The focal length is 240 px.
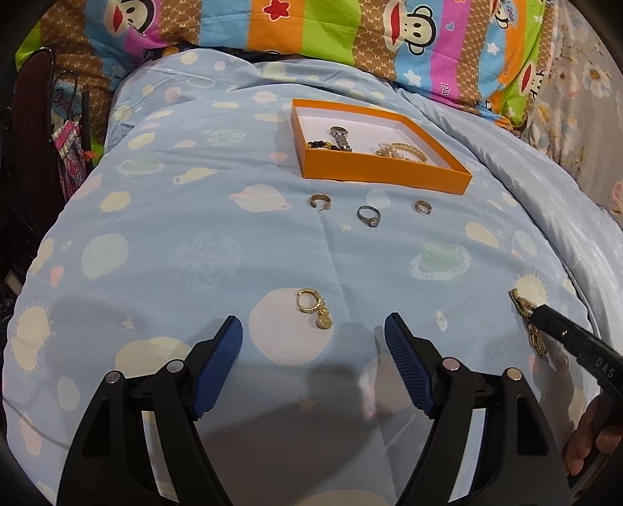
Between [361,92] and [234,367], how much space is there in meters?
0.543

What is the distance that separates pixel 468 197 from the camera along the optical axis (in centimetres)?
25.3

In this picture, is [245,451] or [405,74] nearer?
[245,451]

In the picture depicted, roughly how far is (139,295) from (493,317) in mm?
254

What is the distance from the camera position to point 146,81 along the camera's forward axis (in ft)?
1.224

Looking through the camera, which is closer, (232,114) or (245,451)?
(245,451)

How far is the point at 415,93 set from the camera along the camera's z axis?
0.588 meters

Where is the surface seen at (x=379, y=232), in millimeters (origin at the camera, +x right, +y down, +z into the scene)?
(54, -16, 185)

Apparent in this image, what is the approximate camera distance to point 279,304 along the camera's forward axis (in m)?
0.135

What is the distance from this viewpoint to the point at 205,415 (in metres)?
0.088

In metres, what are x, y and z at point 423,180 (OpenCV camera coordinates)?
(0.123, -0.079, 0.234)

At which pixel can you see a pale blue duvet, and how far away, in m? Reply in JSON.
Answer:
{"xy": [187, 241], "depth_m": 0.154}

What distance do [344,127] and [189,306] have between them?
1.091 ft

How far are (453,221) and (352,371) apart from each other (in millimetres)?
185

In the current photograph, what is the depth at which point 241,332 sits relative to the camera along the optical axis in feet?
0.383

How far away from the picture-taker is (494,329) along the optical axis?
13.6cm

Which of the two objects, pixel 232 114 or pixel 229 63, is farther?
pixel 229 63

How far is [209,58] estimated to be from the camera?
16.08 inches

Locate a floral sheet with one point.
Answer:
(576,97)
